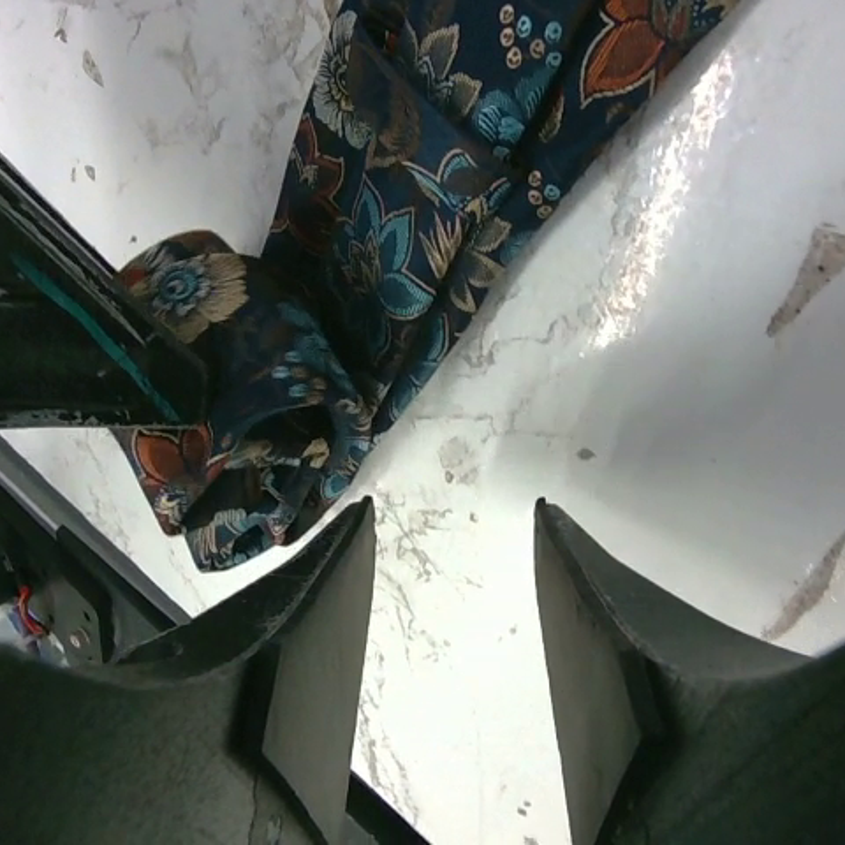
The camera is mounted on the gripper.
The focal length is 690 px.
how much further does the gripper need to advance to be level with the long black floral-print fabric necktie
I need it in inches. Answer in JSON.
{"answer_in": 1.7}
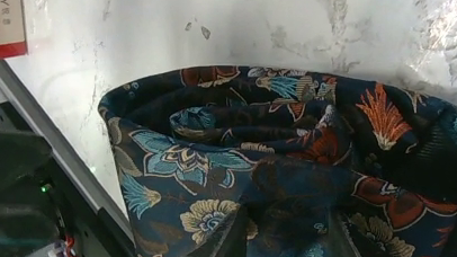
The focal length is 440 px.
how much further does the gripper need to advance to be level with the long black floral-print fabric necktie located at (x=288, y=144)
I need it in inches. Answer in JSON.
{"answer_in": 0.5}
